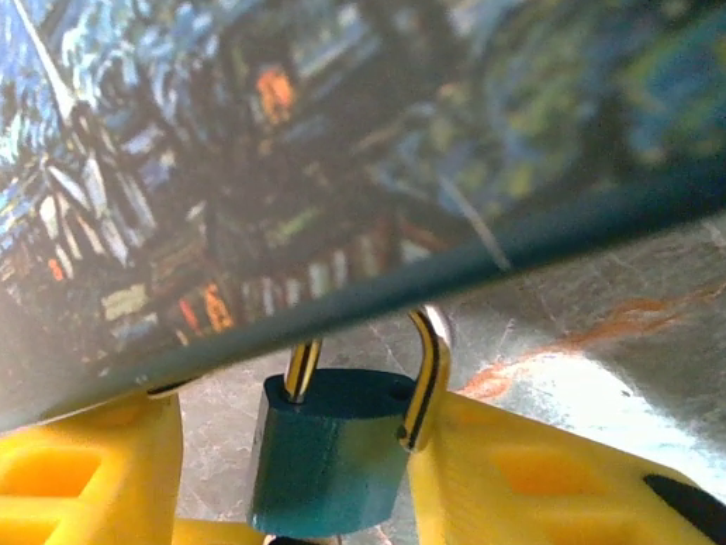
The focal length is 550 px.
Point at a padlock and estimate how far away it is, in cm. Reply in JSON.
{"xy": [338, 430], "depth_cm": 8.0}
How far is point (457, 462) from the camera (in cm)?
6.7
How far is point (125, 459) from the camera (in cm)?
6.6
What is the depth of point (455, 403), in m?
0.082
